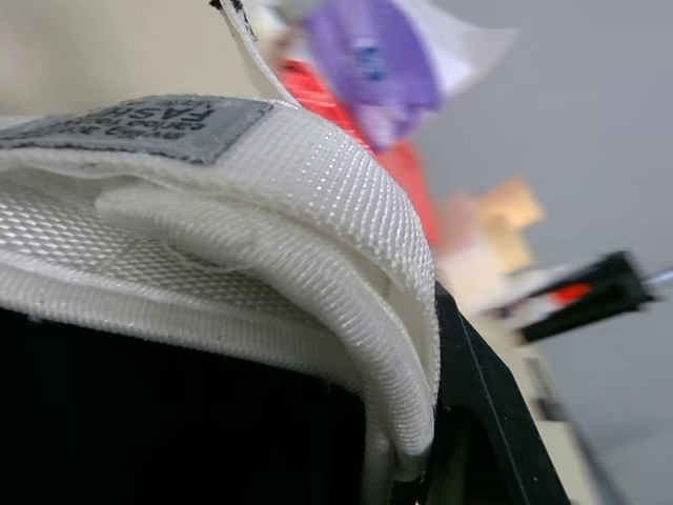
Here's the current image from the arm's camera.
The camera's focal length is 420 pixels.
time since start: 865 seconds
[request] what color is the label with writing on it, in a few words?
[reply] grey with darker lettering
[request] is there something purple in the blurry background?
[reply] yes, there is
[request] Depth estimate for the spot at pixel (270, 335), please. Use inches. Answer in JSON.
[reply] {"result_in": 2.3}
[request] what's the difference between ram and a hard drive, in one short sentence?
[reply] ram holds data temporarily while the computer is on, and a hard drive keeps it even when the power is off.
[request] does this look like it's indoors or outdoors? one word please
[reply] indoors
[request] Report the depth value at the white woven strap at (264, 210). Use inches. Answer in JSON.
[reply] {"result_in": 2.0}
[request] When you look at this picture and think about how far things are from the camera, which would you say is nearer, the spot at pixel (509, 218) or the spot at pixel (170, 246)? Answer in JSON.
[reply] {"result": "spot at pixel (170, 246)"}
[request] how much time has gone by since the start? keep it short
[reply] 865 seconds
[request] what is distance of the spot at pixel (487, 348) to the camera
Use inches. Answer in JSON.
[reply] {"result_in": 2.8}
